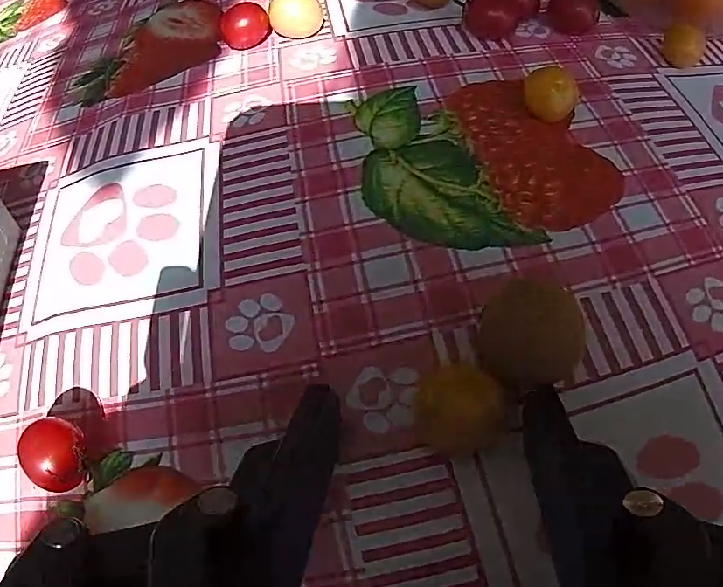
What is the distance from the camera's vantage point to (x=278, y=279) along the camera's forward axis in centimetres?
15.2

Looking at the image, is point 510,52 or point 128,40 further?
point 128,40

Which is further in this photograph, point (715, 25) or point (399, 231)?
point (715, 25)

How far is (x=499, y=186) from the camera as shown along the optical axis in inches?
6.40

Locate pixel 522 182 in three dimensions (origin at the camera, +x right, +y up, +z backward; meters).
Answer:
(0.051, 0.035, -0.163)

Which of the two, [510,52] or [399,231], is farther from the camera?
[510,52]

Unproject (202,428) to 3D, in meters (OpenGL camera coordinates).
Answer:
(-0.041, -0.035, -0.131)

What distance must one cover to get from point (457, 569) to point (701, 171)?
0.498ft

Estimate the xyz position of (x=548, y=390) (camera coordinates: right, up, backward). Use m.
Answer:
(0.039, -0.021, -0.109)

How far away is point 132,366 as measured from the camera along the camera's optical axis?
5.61 inches

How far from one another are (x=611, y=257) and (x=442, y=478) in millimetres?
80

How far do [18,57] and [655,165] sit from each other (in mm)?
342

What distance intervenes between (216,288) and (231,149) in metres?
0.06

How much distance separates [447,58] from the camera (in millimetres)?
201

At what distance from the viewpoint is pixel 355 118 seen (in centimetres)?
18.6

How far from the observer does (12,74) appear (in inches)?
9.72

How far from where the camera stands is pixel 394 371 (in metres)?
0.13

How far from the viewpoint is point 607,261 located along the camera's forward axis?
144 mm

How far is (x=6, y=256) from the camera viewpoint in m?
0.16

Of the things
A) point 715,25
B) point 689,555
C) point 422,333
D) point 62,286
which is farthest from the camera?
point 715,25

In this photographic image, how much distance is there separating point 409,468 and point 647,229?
10.1 centimetres

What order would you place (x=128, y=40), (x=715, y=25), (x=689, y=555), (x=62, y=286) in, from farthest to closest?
1. (x=128, y=40)
2. (x=715, y=25)
3. (x=62, y=286)
4. (x=689, y=555)

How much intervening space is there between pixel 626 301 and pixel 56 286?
0.18 metres
